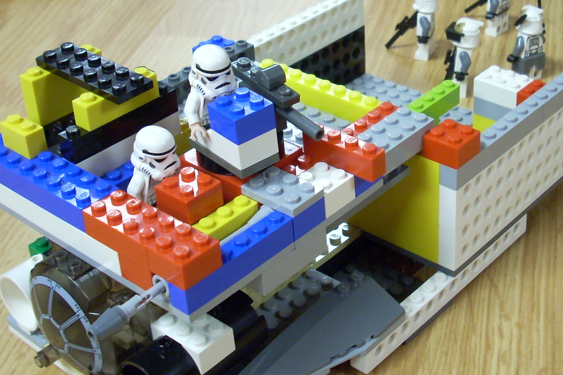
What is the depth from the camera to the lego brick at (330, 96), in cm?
40.4
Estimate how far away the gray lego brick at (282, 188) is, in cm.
34.3
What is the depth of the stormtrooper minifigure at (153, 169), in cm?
34.6
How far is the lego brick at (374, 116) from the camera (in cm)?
37.7
